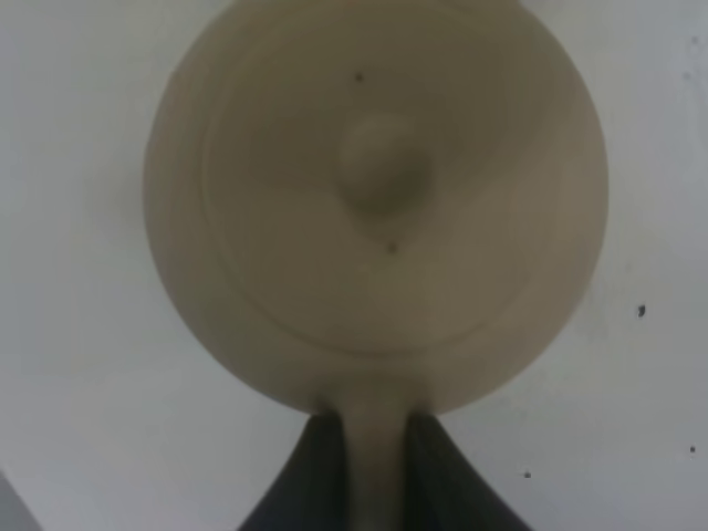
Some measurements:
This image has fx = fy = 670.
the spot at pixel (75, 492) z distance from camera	11.3 inches
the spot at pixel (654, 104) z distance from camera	8.4 inches
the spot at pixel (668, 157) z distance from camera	8.7 inches
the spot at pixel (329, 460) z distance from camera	3.9 inches
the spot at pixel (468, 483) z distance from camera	3.7 inches
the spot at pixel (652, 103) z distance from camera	8.4 inches
